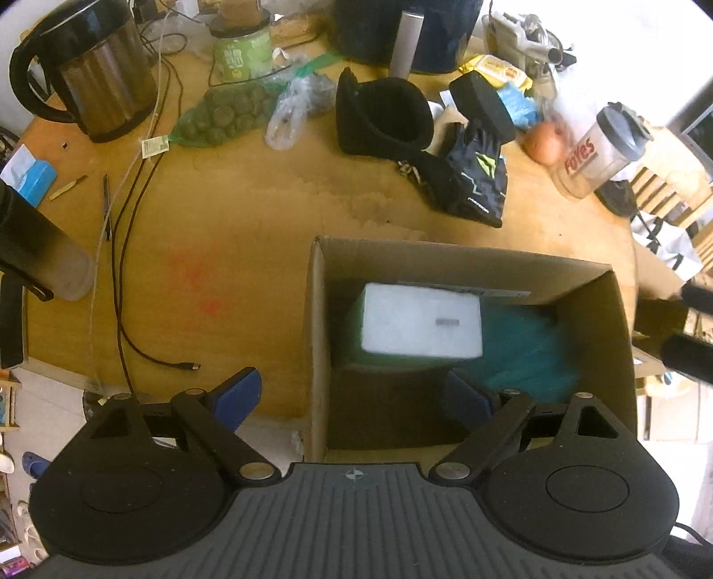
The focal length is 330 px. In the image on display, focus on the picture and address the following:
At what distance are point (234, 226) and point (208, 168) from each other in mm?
102

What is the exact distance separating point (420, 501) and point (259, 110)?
0.468 meters

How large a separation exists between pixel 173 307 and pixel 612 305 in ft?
1.435

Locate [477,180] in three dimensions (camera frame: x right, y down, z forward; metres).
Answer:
(0.163, -0.150, 0.395)

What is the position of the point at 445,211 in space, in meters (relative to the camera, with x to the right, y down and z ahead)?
(0.113, -0.102, 0.387)

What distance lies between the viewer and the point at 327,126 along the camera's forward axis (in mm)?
425

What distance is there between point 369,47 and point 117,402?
22.62 inches

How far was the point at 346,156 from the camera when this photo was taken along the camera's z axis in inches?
16.25

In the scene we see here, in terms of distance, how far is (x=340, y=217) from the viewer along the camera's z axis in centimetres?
38.6

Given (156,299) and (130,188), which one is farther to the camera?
(130,188)

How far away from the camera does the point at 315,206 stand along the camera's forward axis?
1.268 feet

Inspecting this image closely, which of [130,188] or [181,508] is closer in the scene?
[181,508]

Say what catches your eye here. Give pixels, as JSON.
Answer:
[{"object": "box", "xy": [316, 339]}]

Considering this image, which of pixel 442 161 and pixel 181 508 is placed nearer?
pixel 181 508

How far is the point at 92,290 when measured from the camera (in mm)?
322

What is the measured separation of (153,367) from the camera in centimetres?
31.0

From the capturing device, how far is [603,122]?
310mm

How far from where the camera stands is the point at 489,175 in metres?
0.397
